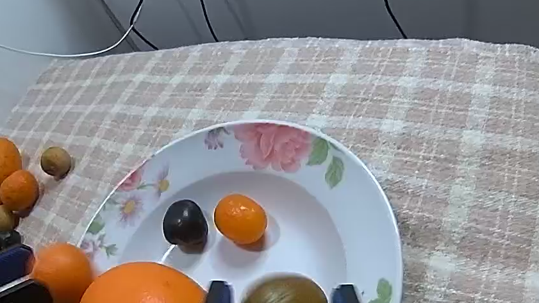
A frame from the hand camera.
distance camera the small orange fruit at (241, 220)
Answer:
7.6 inches
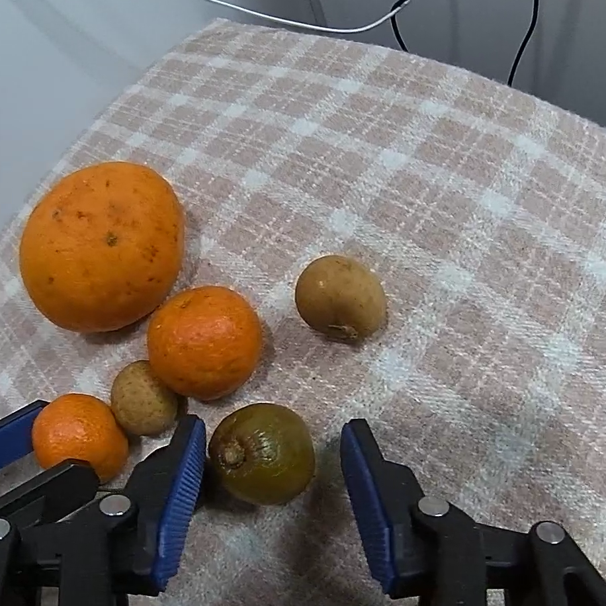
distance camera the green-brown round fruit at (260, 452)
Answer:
4.3 inches
